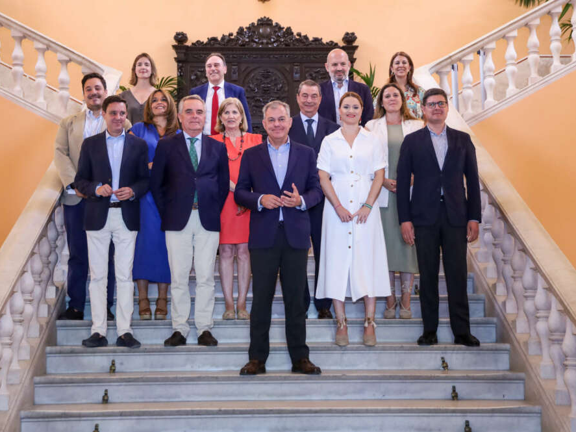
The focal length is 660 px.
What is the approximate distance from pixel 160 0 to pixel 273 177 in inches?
228

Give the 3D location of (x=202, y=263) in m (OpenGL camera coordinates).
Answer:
(-0.51, -0.28, -3.93)

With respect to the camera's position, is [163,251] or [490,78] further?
[490,78]

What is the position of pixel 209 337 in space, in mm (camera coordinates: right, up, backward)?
(-462, -714, -3853)

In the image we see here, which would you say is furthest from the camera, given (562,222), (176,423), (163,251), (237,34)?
(237,34)

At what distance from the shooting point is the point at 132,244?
12.9ft

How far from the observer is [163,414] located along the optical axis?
336 centimetres

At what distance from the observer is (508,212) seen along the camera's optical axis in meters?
4.02

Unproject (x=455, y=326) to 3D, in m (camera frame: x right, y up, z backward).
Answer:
(0.99, -0.65, -3.89)

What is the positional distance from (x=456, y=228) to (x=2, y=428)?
269 centimetres

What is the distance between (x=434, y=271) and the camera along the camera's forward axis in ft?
12.9

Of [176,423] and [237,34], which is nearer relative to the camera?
[176,423]

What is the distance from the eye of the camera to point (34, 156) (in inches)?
232

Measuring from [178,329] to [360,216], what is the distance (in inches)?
49.7

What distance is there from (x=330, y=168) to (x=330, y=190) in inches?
6.4

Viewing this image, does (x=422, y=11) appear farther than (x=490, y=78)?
Yes

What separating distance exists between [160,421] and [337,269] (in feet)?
4.25

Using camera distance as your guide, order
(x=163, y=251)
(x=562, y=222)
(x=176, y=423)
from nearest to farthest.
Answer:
(x=176, y=423)
(x=163, y=251)
(x=562, y=222)

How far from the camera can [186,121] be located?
4088 millimetres

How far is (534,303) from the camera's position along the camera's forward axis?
3.73 meters

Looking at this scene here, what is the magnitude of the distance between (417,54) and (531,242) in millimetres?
5577

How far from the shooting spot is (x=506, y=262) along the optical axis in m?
4.08

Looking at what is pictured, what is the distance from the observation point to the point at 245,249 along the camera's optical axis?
416cm
